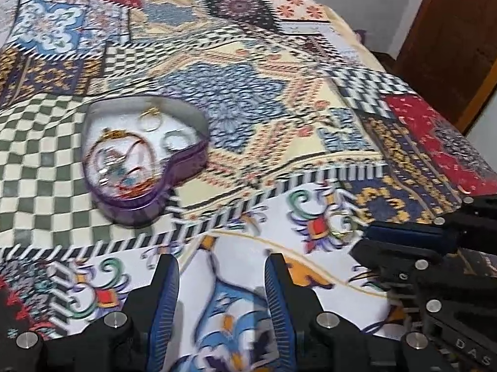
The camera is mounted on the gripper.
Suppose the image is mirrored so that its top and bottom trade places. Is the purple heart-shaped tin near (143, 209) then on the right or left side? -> left
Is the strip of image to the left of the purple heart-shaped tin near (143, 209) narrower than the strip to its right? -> yes
